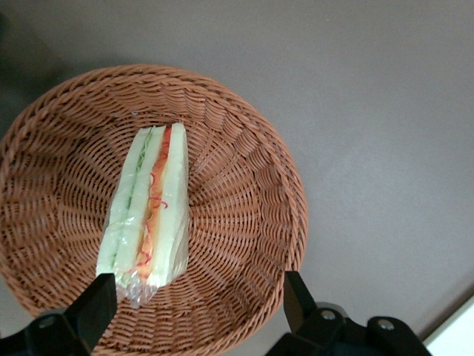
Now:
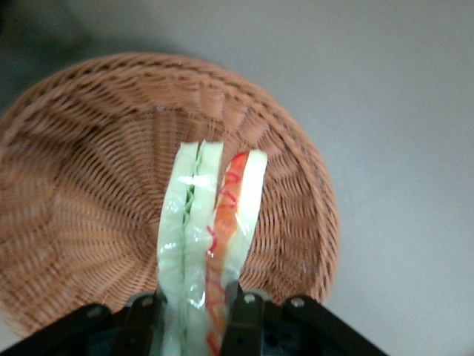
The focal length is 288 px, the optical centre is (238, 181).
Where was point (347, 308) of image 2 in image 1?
[334, 263]
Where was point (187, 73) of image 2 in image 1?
[147, 77]
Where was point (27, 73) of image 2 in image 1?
[17, 103]
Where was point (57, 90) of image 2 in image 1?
[43, 111]
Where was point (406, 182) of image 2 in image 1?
[362, 141]
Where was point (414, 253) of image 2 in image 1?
[383, 203]
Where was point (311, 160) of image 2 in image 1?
[266, 132]
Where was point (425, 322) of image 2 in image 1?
[407, 265]
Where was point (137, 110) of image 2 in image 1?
[115, 118]
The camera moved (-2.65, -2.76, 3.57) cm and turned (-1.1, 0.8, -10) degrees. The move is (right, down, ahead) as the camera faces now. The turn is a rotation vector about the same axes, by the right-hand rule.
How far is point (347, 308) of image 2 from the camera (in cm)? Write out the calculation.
Match in image 1: (334, 263)
Lens distortion: small
With the camera's turn undone = (334, 263) rotated by (1.1, -0.8, 10) degrees = (314, 272)
Disparity in y = 272 - 308 = -36 px
Pixels from centre = 272 - 181 = 91 px
Depth = (focal length * move down - pixels from centre * move ahead) / disparity = (288 * (-2.76) - 91 * 3.57) / (-36) = (-794.88 - 324.87) / (-36) = -1119.75 / (-36) = 31.1 cm
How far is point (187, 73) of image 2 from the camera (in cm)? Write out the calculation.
Match in image 1: (147, 77)
Lens distortion: small
With the camera's turn undone = (147, 77) rotated by (1.1, -0.8, 10) degrees = (162, 55)
Disparity in x = 162 - 187 = -25 px
Pixels from centre = 162 - 238 = -76 px
Depth = (focal length * move right - pixels from centre * move ahead) / disparity = (288 * (-2.65) - (-76) * 3.57) / (-25) = (-763.2 - (-271.32)) / (-25) = -491.88 / (-25) = 19.7 cm
